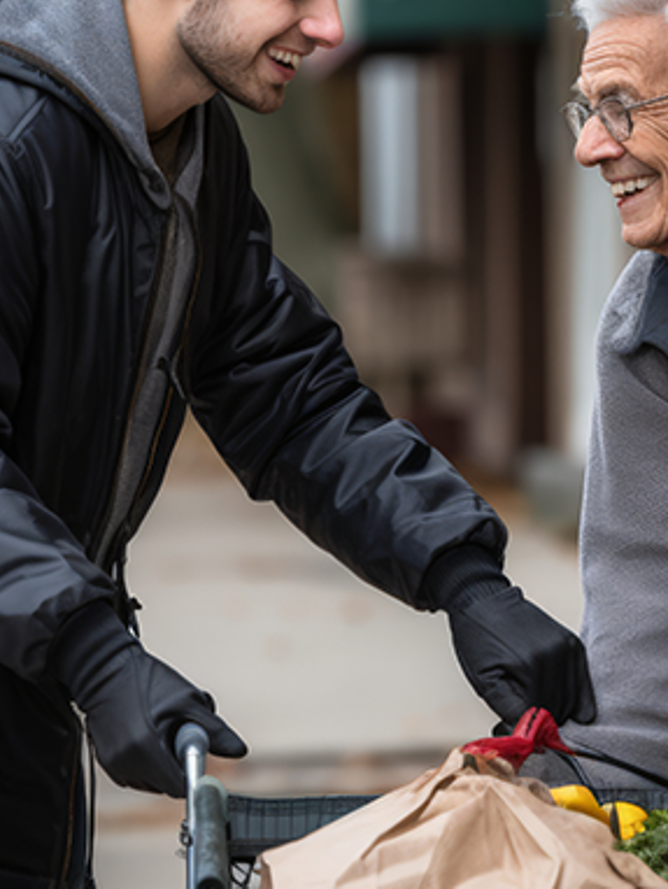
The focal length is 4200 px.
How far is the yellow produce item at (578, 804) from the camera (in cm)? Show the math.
Endpoints: (550, 792), (610, 817)
Actual size: about 7.8 cm
Size in the image = sqrt((610 - 550)^2 + (817 - 792)^2) = 65 px
Distance from the camera = focal length * actual size / size in the image = 4200 * 7.8 / 65 = 504.0 cm
